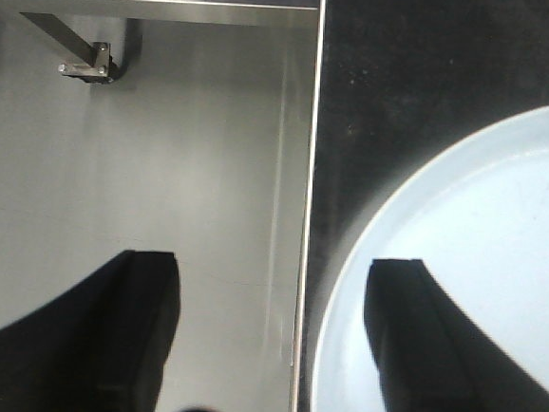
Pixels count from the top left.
From the lens, the grey floor at (158, 165) is about 39 inches away.
The point at (36, 99) is at a depth of 40 inches.
In the depth comparison of the point at (56, 351) and the point at (164, 143), the closer one is the point at (56, 351).
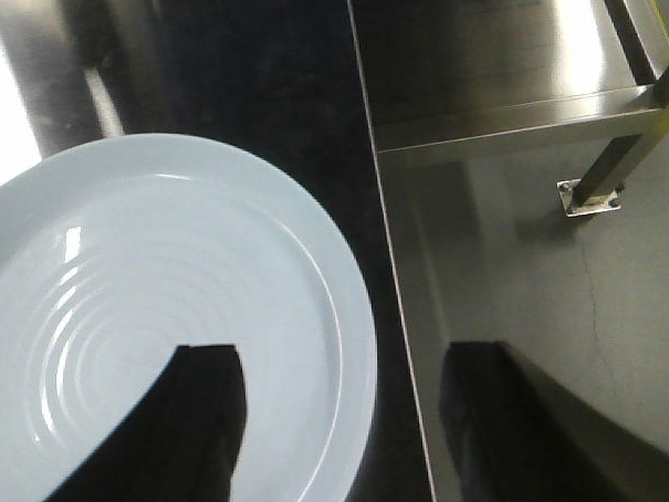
From the lens, the point at (392, 452) is about 8 inches away.
The table leg at (586, 197) is at a depth of 38 inches.
In the depth comparison of the point at (431, 71) and the point at (123, 356), the closer one is the point at (123, 356).
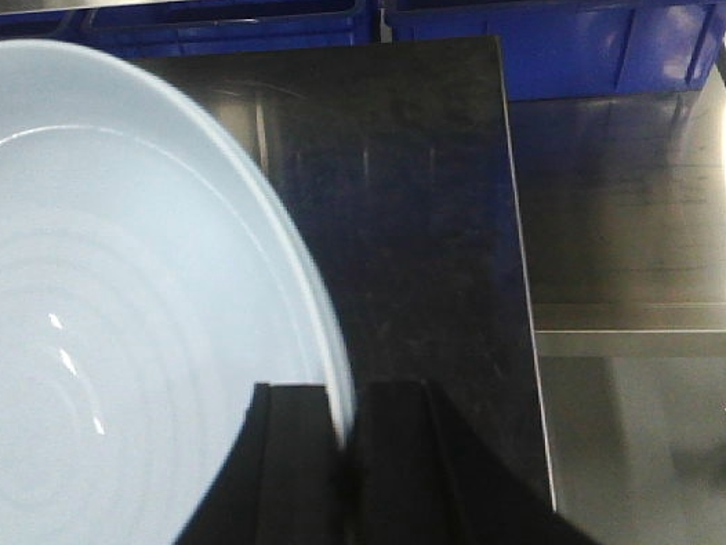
From the lens, the plate at (68, 352) is about 7 inches away.
The point at (559, 130) is at a depth of 41 inches.
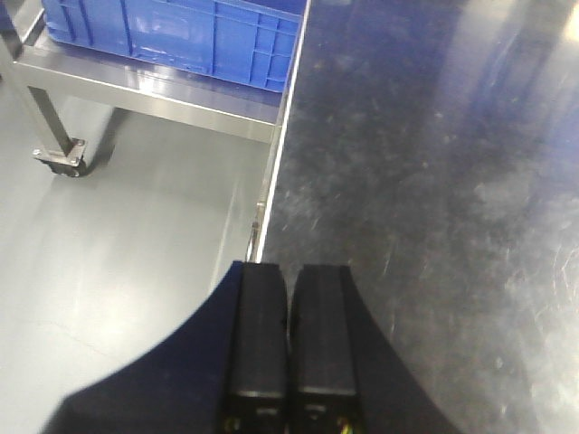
From the lens, the blue crate at (171, 35) is about 29 inches away.
The point at (244, 26) is at a depth of 27 inches.
